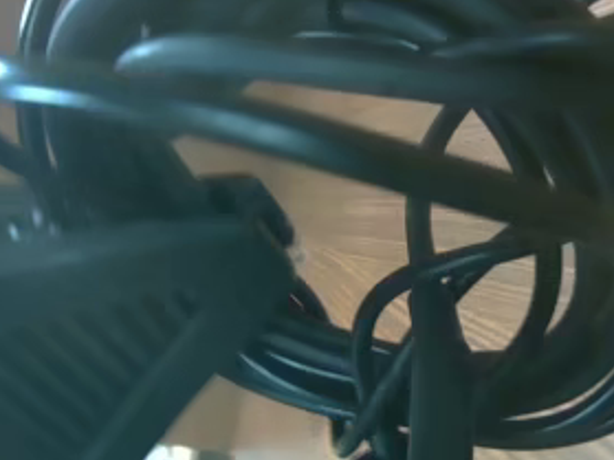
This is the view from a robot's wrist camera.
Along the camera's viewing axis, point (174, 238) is 0.113 m out.
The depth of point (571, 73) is 0.083 m.
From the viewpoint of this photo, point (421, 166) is 0.078 m away.
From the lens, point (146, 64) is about 0.089 m away.
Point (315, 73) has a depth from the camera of 0.083 m.
